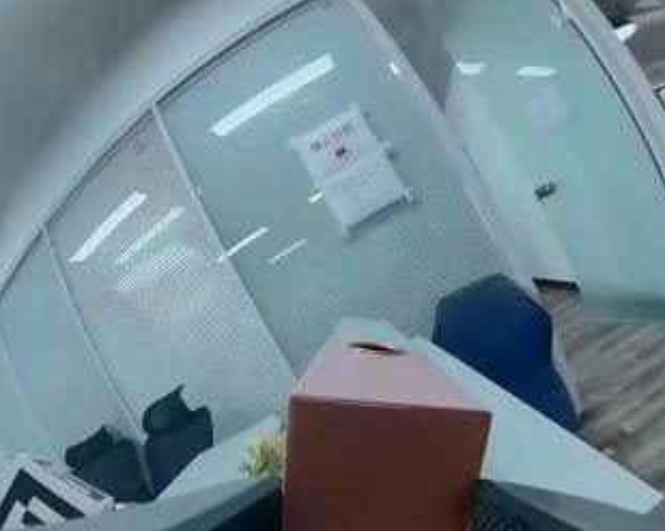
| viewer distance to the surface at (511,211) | 2393 mm |
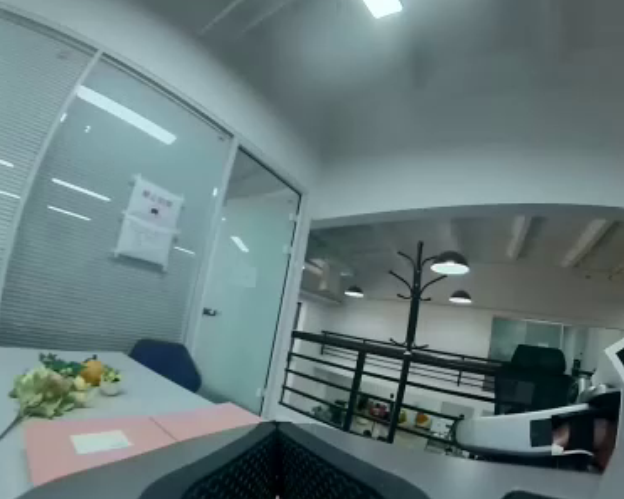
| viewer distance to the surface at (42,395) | 309 mm |
